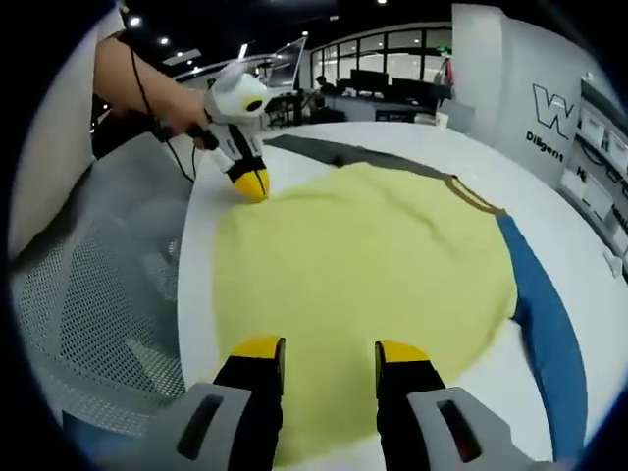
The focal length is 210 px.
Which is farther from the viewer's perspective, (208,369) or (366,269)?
(366,269)

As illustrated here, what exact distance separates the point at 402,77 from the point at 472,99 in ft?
6.720

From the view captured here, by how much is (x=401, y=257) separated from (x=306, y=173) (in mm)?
226

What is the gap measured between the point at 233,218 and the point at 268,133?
467mm

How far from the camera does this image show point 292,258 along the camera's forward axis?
20.0cm

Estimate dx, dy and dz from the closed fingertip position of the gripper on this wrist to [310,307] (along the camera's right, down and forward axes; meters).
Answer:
(-0.023, -0.006, 0.034)

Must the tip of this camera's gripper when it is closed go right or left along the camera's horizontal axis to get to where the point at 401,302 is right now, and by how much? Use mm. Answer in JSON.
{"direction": "right", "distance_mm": 53}

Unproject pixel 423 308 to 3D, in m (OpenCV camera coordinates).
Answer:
(0.082, 0.052, 0.155)

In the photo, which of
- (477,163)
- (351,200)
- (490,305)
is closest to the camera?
(490,305)

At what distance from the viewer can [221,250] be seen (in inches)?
8.26

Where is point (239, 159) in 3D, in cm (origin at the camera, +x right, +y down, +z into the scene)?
(-11.1, -11.3, 23.8)

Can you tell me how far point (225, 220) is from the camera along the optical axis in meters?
0.249

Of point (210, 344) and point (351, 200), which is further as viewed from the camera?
point (351, 200)

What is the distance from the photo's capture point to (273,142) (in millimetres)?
493

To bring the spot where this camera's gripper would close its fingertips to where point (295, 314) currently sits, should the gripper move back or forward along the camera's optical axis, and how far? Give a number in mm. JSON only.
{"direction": "forward", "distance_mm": 29}

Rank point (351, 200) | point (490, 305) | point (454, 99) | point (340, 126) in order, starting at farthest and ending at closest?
point (454, 99)
point (340, 126)
point (351, 200)
point (490, 305)

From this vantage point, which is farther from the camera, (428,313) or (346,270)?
(346,270)

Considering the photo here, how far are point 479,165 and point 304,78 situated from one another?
648.2 cm

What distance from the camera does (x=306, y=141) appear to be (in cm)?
48.4

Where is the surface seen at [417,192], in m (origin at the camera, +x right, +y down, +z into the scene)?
(0.142, -0.082, 0.291)

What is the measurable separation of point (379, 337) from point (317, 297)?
5.9 centimetres

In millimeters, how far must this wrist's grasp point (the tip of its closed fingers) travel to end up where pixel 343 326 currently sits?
22

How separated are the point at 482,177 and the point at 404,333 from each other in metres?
0.458

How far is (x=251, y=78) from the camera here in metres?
0.187

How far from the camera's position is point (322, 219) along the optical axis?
0.244 meters

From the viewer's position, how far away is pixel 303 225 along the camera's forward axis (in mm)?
237

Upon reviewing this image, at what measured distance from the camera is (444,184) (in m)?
0.317
